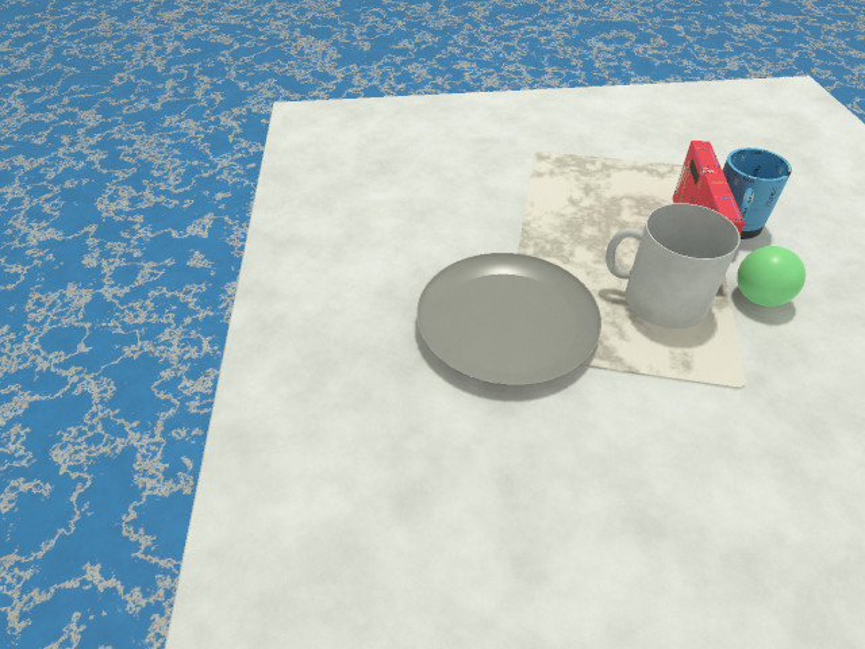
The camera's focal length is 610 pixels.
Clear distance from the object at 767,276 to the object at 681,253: 29 mm
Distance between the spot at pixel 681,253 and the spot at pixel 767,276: 91 mm
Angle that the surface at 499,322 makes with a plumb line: 90 deg
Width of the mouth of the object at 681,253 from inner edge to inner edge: 90 mm
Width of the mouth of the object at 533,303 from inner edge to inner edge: 196 mm
